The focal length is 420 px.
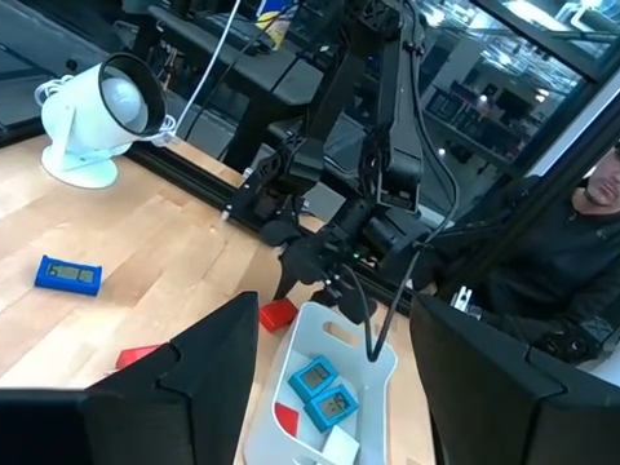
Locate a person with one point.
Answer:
[615,220]

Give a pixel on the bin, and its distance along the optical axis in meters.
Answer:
(375, 368), 0.541 meters

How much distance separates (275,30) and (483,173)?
9.006 feet

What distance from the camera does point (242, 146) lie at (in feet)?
3.730

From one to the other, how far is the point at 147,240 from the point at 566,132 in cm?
364.1

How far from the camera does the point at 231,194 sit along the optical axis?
30.44 inches

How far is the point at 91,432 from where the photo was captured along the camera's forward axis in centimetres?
3.5

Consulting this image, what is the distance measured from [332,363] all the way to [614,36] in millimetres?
3740

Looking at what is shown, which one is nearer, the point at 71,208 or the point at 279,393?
the point at 279,393

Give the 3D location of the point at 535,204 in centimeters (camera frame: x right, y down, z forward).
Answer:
(34.8, -4.3, 65.8)

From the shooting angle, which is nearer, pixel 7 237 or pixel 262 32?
pixel 7 237

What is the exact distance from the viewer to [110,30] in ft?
10.741

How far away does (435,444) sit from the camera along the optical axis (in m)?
0.566

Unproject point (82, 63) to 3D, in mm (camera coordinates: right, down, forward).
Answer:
(-1745, -1290, 3119)

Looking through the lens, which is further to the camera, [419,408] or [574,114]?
[574,114]

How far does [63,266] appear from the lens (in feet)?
1.484

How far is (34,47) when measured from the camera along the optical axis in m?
2.916

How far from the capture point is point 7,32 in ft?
9.461

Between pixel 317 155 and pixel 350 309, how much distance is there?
0.262m
